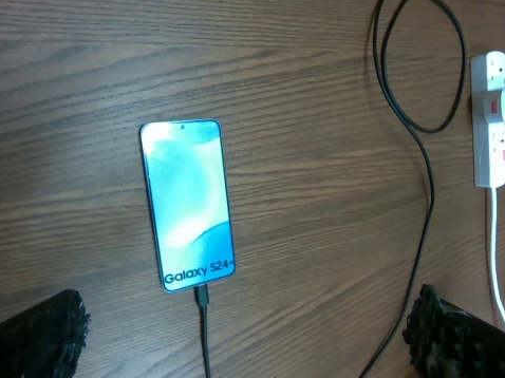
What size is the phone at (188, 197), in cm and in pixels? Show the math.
Real size: about 15.6 cm
Edges: (178, 122), (201, 283)
Apparent size = sqrt((201 - 178)^2 + (283 - 122)^2) = 163 px
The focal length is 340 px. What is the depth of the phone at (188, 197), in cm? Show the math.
Distance = focal length * real size / apparent size = 340 * 15.6 / 163 = 32.5 cm
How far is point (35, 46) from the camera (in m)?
0.265
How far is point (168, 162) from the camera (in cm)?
31.2
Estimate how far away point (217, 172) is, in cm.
33.4
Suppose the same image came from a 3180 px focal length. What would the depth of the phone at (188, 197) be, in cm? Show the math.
Distance = focal length * real size / apparent size = 3180 * 15.6 / 163 = 304.3 cm
